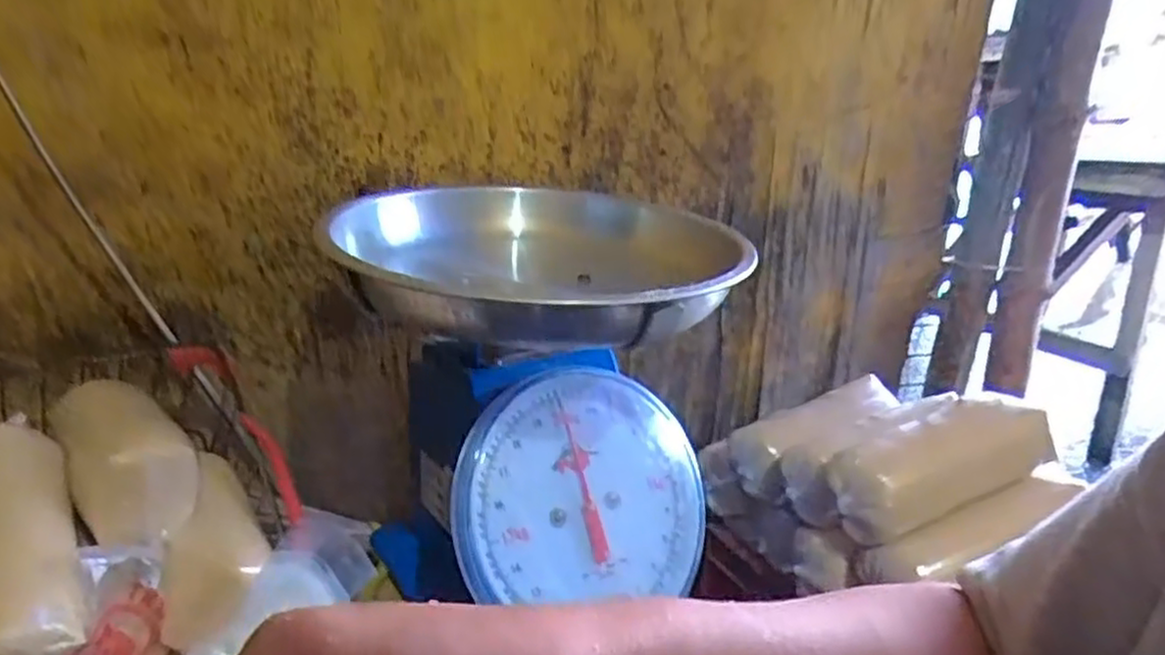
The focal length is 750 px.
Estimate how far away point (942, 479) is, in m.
0.644
